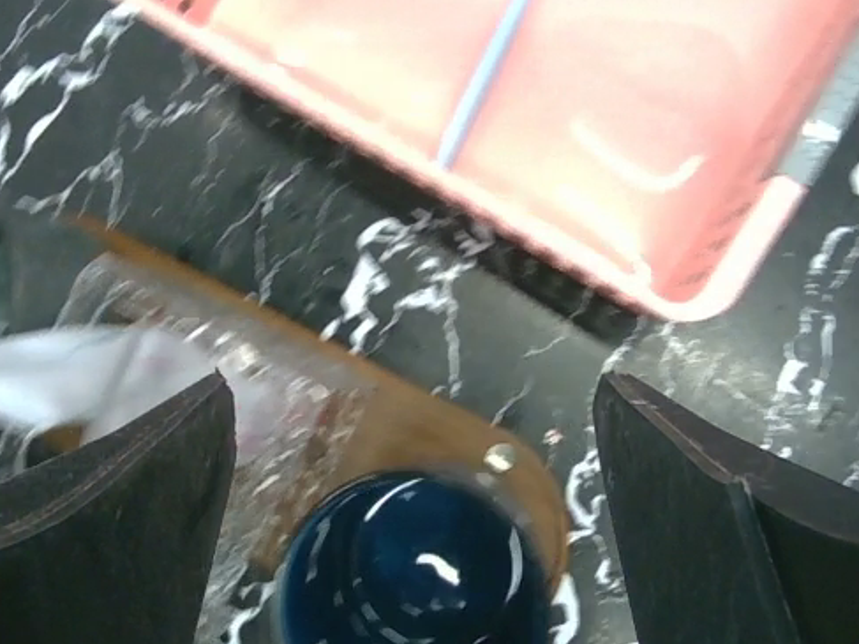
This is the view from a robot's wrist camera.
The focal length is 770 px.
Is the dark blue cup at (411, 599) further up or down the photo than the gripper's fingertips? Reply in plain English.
The dark blue cup at (411, 599) is further down in the photo.

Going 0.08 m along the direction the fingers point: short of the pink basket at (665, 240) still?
Yep

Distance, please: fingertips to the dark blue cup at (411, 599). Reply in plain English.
Straight-line range from the fingertips to the dark blue cup at (411, 599): 0.191 m.

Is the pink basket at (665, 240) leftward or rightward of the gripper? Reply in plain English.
Relative to the gripper, the pink basket at (665, 240) is on the right.

